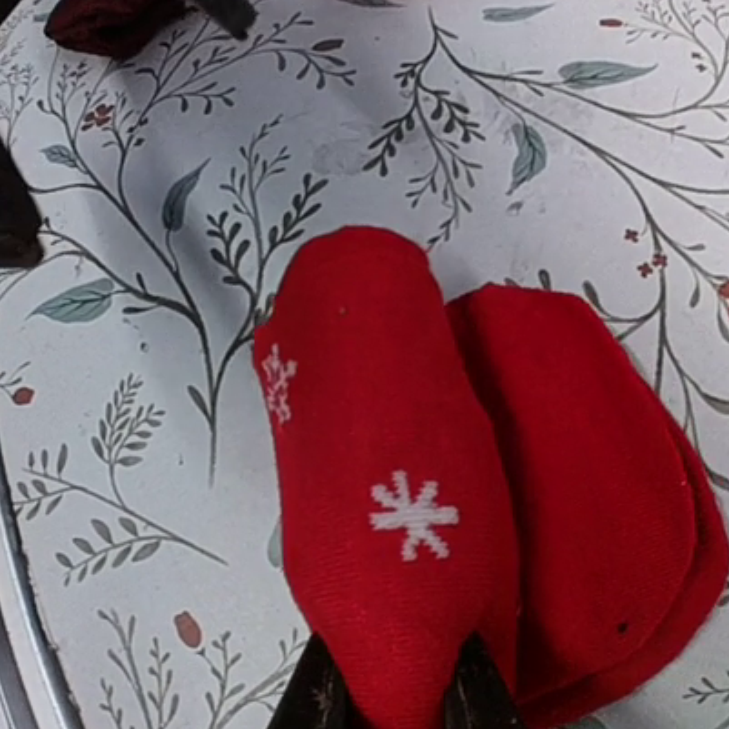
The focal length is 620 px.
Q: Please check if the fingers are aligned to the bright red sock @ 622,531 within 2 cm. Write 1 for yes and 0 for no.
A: 0
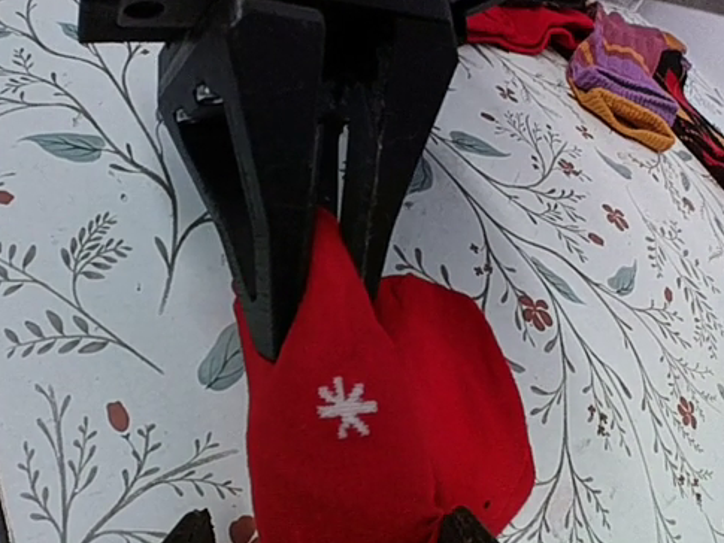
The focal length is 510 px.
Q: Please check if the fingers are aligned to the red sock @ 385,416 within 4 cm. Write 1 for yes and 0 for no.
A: 1
